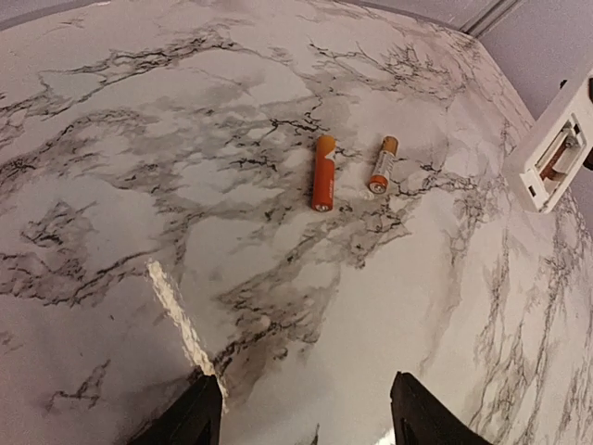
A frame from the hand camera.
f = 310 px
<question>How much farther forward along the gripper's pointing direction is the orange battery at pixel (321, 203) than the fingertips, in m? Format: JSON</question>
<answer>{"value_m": 0.077}</answer>
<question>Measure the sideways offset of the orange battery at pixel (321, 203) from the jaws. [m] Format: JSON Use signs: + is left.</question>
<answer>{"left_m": -0.008}</answer>
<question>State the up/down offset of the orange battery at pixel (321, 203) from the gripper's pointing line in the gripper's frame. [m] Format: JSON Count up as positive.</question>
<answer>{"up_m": 0.037}</answer>
